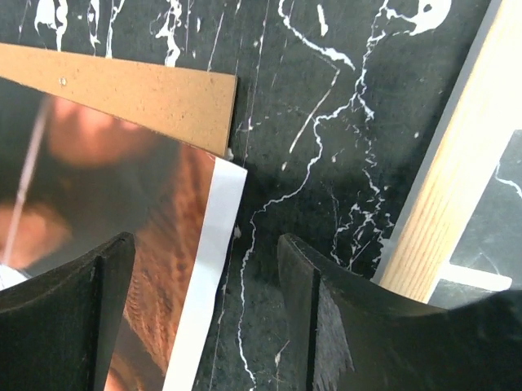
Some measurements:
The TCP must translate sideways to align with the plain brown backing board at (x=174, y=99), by 13mm to the left.
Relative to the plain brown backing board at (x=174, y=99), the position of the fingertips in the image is lower.
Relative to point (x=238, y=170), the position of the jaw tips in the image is lower.
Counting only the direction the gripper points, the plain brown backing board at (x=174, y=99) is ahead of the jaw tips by 56mm.
